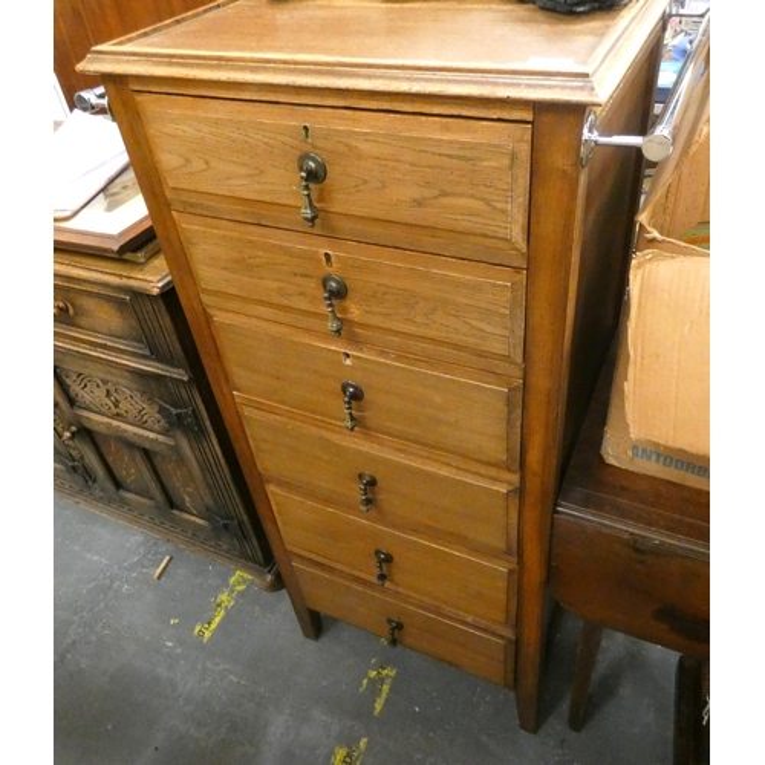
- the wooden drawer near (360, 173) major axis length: 0.45 m
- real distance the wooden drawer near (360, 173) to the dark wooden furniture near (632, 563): 0.69 m
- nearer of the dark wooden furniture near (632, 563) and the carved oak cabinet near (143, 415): the dark wooden furniture
